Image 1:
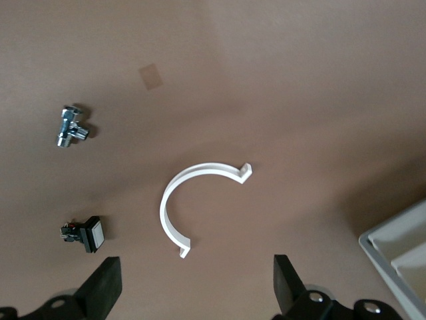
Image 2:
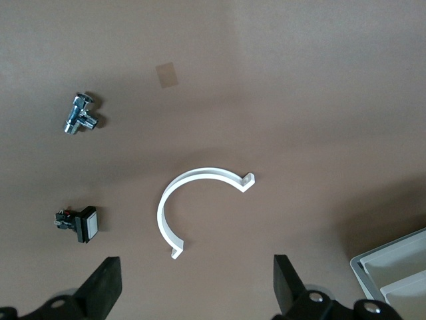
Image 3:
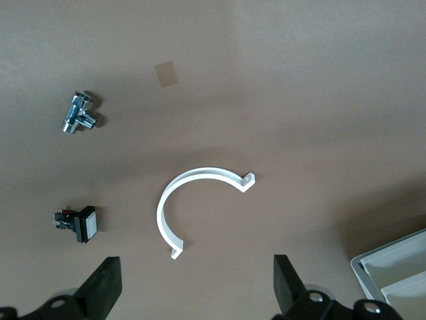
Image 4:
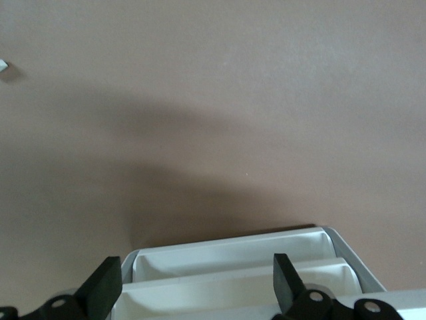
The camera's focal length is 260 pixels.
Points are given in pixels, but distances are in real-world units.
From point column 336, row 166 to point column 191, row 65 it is 0.218 m.
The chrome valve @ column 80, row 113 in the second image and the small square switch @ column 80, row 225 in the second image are 0.171 m apart.
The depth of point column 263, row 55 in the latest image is 0.290 m.
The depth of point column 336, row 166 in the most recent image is 0.328 m.
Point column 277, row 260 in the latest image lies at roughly 0.140 m from the camera.
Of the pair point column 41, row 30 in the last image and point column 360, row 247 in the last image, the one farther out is point column 360, row 247 in the last image.
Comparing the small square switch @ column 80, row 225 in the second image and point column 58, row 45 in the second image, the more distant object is the small square switch @ column 80, row 225 in the second image.
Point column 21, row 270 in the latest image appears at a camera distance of 0.374 m.
